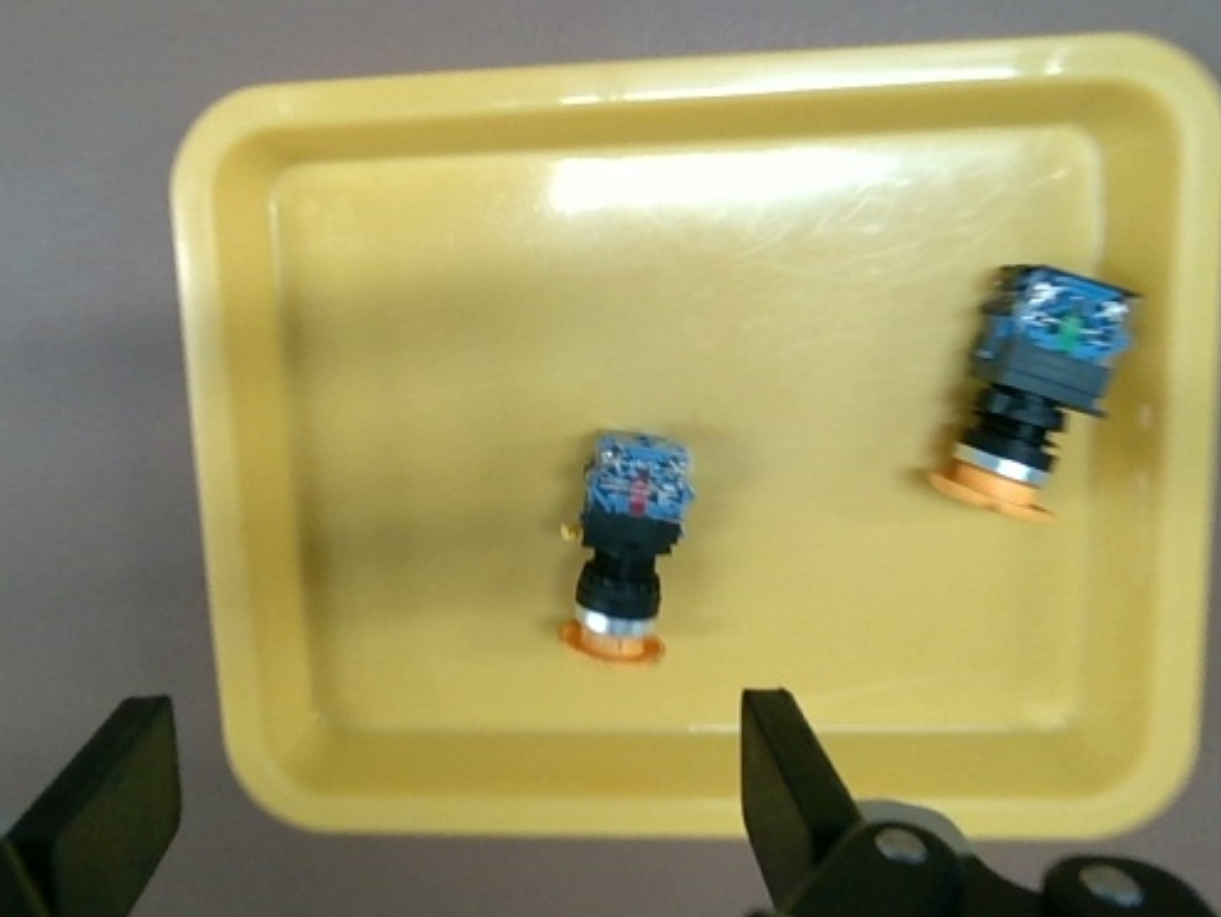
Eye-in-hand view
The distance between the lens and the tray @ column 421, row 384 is 34.7 centimetres.
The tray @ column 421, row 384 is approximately 33.3 centimetres in width.
